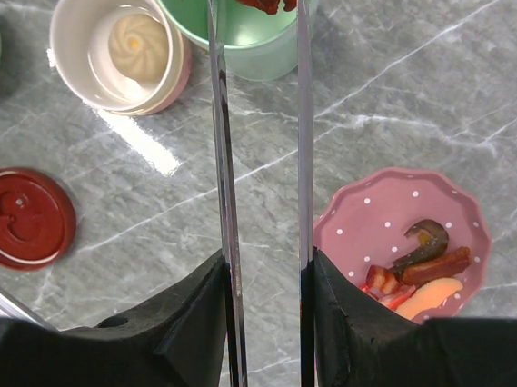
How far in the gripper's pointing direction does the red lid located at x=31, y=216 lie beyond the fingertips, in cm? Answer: 16.8 cm.
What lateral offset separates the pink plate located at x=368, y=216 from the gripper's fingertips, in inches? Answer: Something like 3.8 in to the right.
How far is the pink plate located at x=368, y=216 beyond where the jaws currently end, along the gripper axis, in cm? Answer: Something like 16.3 cm.
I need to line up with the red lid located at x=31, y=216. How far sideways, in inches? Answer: That's 11.0 in to the left.
